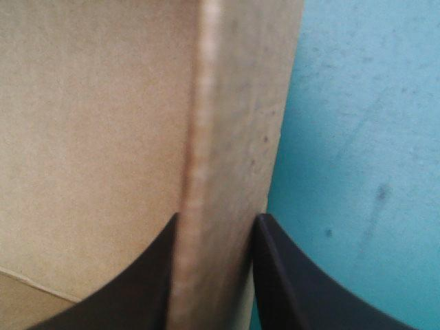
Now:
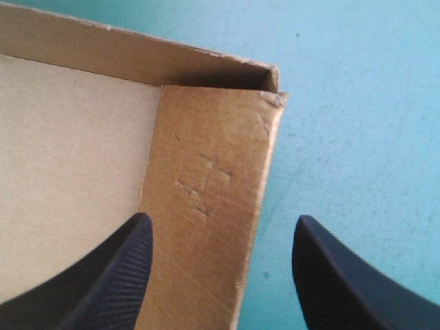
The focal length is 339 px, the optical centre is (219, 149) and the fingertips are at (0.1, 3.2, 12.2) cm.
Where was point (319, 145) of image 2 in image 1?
[406, 71]
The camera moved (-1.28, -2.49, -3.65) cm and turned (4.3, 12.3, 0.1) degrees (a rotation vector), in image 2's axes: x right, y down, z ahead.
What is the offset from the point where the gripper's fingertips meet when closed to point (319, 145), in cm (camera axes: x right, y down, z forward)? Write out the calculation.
Match in image 1: (406, 71)
Lens distortion: small
With the camera's turn undone = (406, 71) rotated by (-4.3, -12.3, -0.1) degrees = (318, 103)
Parallax in y = 103 - 145 = -42 px
Pixels from centre = 103 - 149 = -46 px
Depth = (focal length × move down - pixels from centre × move ahead) / parallax = (339 × (-2.49) - (-46) × (-3.65)) / (-42) = (-844.11 - 167.9) / (-42) = -1012.01 / (-42) = 24.1 cm
Right of the camera = (x - centre x) × depth / focal length = (319 - 219) × 24.1 / 339 = 7.1 cm
Down from the camera = (y - centre y) × depth / focal length = (145 - 149) × 24.1 / 339 = -0.3 cm
Offset = (right, down, depth) - fingertips = (7.1, -0.3, 24.1) - (0.1, 3.2, 12.2) = (7.0, -3.5, 11.9) cm
Between the fingers? no
